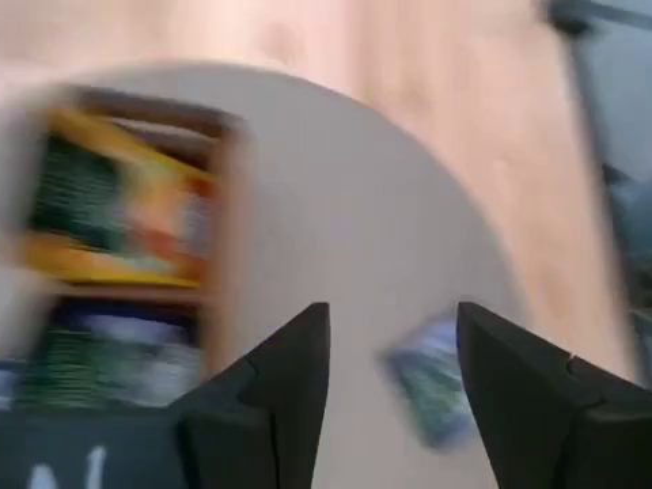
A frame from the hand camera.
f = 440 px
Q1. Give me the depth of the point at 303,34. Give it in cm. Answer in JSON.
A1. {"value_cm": 30.0}

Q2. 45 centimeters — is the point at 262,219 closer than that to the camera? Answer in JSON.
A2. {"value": true}

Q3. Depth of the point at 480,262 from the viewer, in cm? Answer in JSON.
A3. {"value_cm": 29.7}

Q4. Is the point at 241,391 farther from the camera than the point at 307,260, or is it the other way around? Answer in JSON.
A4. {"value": "point at 307,260"}

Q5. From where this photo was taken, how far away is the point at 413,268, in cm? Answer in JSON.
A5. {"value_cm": 28.2}

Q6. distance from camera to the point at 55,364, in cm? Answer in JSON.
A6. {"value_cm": 17.4}

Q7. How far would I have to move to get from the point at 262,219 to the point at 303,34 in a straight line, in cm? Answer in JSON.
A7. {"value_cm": 13.5}

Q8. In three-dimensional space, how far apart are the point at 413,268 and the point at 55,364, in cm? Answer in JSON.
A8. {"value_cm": 19.6}

